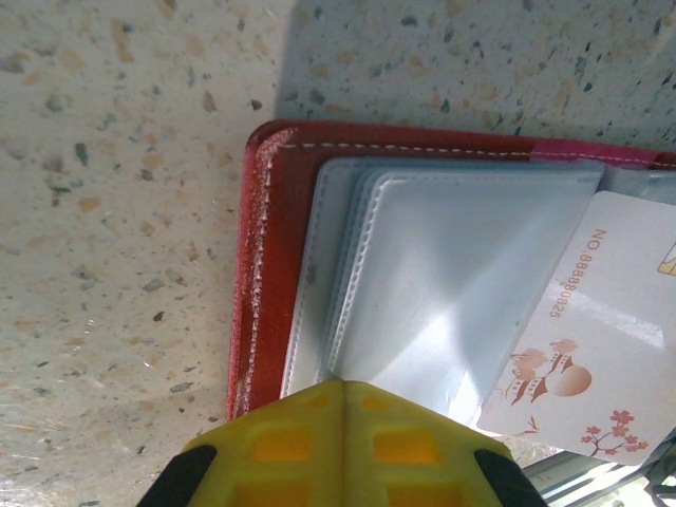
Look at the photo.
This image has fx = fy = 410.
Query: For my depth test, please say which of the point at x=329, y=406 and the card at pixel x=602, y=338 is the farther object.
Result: the card at pixel x=602, y=338
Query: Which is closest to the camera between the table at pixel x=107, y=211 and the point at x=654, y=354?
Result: the table at pixel x=107, y=211
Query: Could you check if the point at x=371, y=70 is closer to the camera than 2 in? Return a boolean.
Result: false
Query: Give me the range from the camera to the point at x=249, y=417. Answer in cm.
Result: approx. 7.2 cm
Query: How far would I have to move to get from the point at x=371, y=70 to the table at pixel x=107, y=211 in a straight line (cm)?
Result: approx. 4.8 cm
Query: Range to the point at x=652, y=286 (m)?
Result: approx. 0.104 m
